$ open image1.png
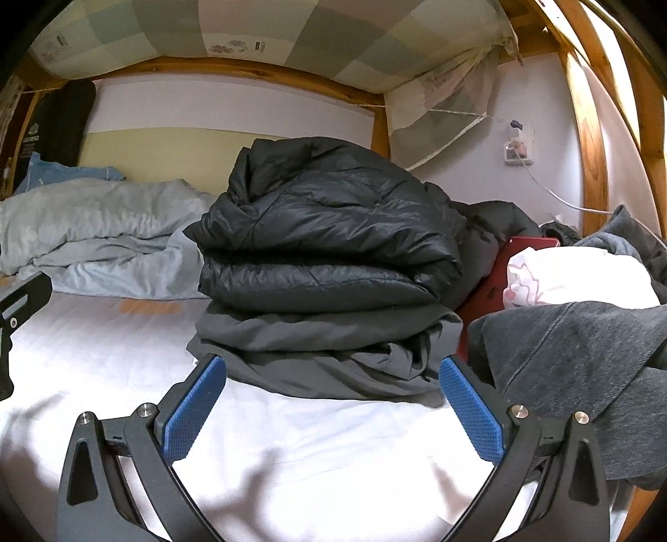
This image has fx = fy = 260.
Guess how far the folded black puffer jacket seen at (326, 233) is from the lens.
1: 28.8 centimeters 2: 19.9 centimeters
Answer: 2
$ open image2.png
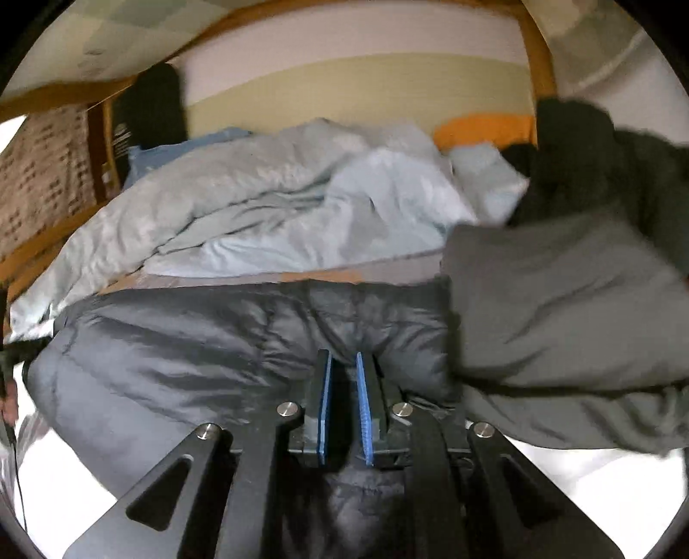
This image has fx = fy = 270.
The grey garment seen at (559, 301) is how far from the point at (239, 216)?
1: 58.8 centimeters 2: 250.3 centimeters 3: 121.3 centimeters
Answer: 1
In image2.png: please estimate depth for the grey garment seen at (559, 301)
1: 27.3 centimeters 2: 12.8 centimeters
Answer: 2
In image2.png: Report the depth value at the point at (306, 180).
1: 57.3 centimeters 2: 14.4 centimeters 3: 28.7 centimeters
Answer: 1
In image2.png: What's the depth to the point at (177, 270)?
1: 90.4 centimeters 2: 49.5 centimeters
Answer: 2
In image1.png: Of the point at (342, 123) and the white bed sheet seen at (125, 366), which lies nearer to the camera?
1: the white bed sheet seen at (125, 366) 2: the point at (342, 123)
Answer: 1
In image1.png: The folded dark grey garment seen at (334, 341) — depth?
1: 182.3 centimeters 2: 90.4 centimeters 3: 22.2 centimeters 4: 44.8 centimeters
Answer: 3
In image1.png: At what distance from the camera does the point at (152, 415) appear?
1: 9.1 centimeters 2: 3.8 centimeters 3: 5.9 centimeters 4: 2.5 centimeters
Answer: 3
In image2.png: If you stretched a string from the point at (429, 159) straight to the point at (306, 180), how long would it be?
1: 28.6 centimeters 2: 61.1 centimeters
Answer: 1
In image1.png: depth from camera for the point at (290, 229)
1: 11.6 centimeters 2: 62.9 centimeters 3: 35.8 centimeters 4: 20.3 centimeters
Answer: 4
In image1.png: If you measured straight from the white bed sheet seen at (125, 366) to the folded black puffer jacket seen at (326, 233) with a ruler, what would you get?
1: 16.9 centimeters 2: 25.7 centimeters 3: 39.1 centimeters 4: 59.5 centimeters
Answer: 2
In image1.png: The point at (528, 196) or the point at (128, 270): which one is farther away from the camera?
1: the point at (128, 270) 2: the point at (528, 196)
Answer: 2
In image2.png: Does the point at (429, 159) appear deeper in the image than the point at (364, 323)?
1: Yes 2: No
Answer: 1
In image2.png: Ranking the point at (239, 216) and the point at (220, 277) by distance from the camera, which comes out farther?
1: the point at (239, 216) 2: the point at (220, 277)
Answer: 1
